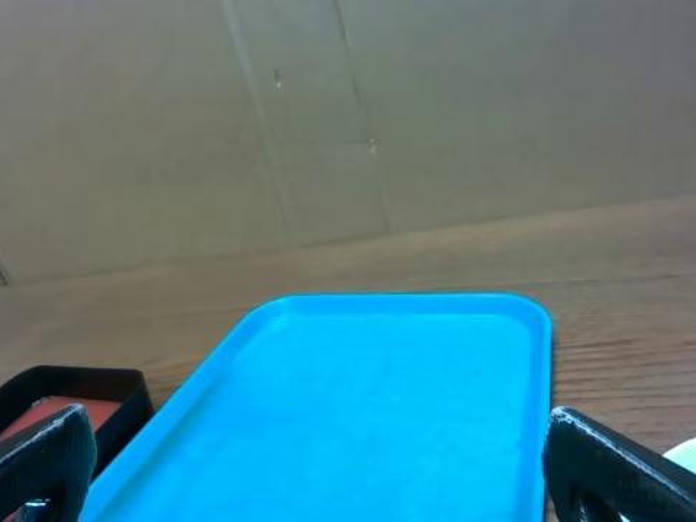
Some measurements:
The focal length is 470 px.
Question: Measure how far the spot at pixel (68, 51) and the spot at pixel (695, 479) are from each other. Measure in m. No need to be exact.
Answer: Estimated: 0.80 metres.

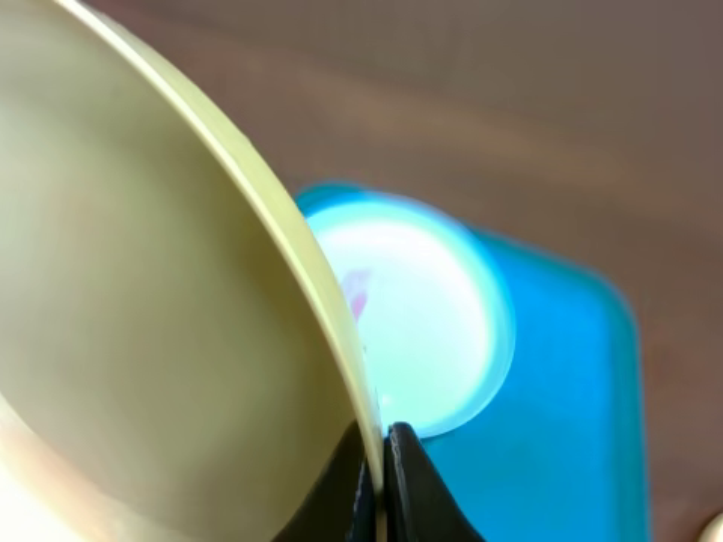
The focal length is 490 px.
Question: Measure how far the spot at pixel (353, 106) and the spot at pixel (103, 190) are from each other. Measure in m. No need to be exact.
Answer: Estimated: 0.41 metres.

